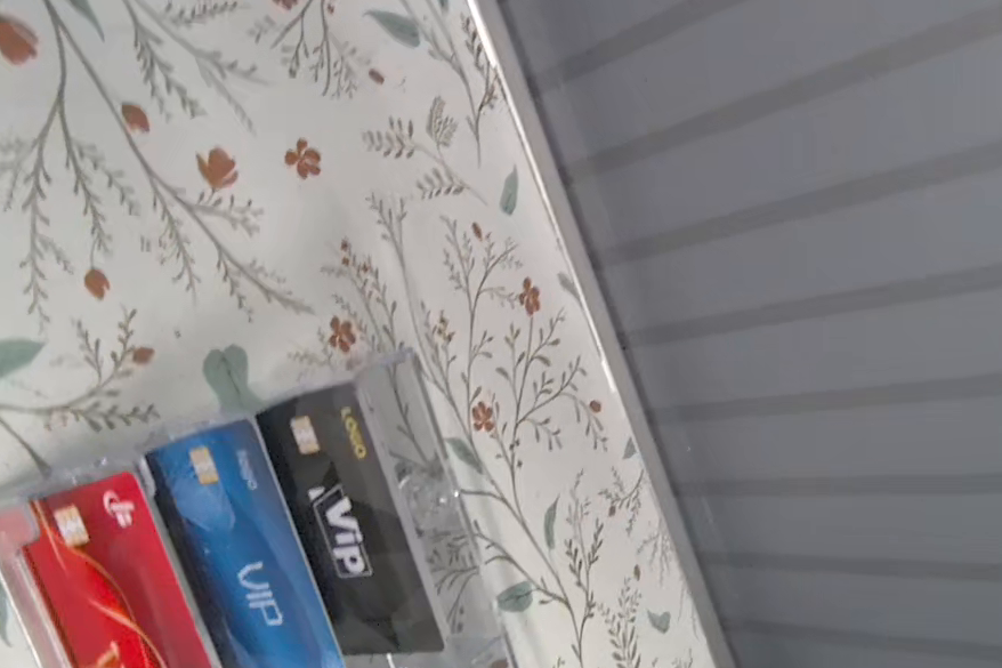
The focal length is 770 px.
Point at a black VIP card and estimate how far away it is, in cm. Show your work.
Location: (326, 459)
Endpoints: (303, 396), (397, 651)
Apparent size = sqrt((397 - 303)^2 + (651 - 396)^2) = 272 px
True size ≈ 8.5 cm
Depth = focal length * true size / apparent size = 770 * 8.5 / 272 = 24.1 cm
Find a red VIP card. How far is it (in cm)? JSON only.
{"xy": [106, 573], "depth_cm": 23.6}
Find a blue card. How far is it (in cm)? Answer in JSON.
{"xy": [227, 521], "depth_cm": 24.5}
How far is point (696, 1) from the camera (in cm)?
42.0
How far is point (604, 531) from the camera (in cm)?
47.0
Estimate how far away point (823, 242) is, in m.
0.436
